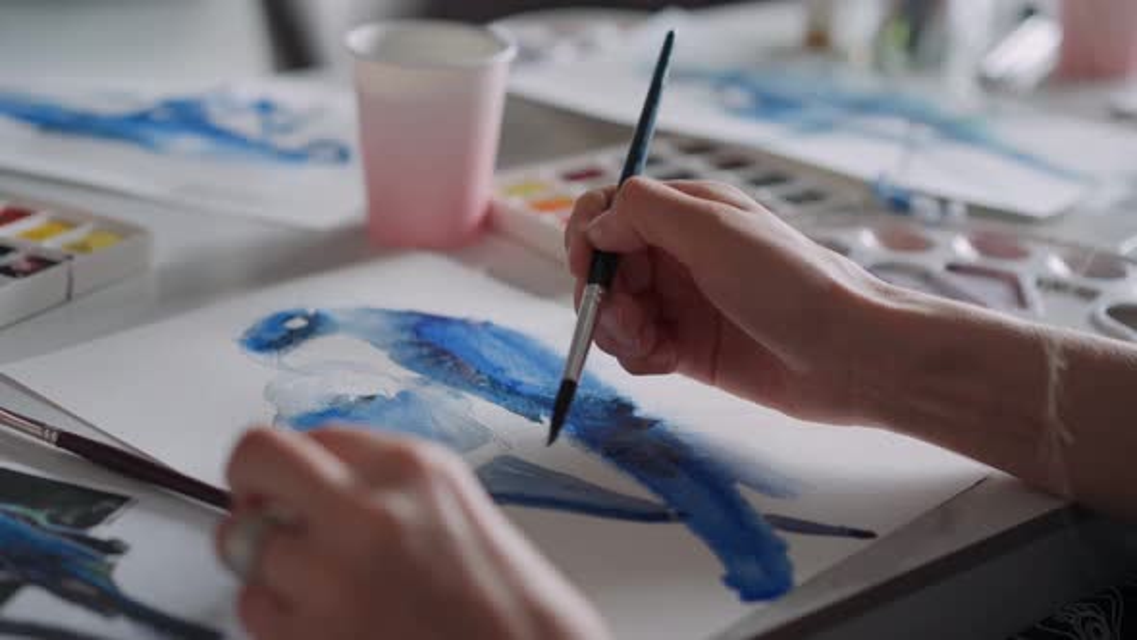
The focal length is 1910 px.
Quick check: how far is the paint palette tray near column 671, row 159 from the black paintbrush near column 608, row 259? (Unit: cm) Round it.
Just about 23 centimeters.

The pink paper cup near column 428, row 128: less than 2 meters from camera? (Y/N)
Y

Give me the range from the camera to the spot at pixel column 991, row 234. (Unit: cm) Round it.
The spot at pixel column 991, row 234 sits about 87 centimeters away.

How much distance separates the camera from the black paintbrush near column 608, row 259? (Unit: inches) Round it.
28 inches, roughly.

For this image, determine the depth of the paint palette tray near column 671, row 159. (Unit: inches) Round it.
Around 37 inches.

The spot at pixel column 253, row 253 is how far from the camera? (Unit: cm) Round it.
83 centimeters or so.

